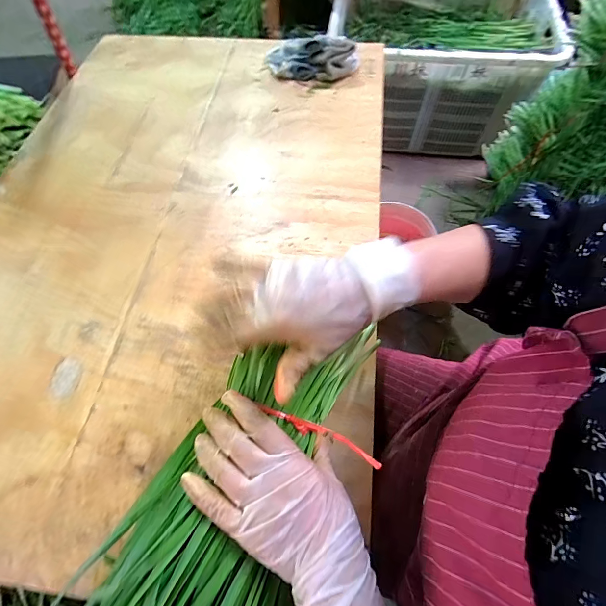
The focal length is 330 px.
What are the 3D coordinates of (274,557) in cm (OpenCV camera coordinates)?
(-1.9, 17.5, 23.0)

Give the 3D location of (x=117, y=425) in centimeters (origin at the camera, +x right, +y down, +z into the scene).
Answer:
(-19.9, 13.2, 35.8)

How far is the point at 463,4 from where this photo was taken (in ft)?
4.16

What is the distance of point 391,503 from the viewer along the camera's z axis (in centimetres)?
33.2

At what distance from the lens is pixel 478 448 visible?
212 millimetres

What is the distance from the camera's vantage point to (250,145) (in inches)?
21.55

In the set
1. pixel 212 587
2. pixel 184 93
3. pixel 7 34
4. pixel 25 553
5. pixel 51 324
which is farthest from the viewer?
pixel 7 34

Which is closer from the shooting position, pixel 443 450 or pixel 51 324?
pixel 443 450

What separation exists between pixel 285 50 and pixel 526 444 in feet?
2.49

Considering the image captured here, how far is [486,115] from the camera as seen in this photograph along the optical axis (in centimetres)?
114.2

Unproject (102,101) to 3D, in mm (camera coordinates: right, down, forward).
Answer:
(-372, -375, 619)

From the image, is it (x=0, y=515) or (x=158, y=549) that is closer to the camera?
(x=158, y=549)

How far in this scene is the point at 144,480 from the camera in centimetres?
33.4

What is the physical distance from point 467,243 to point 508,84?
3.623ft

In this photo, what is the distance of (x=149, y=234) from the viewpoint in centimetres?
47.2

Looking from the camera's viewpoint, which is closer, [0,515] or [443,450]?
[443,450]

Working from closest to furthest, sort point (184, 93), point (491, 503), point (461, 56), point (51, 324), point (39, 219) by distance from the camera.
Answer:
point (491, 503), point (51, 324), point (39, 219), point (184, 93), point (461, 56)

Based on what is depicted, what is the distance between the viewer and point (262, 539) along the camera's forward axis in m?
0.23

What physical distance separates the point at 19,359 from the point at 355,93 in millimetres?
662

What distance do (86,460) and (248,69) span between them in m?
0.70

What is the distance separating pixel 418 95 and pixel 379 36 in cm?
38.6

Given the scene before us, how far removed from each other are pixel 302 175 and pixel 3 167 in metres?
0.51

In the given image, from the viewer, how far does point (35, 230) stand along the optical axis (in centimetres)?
48.8
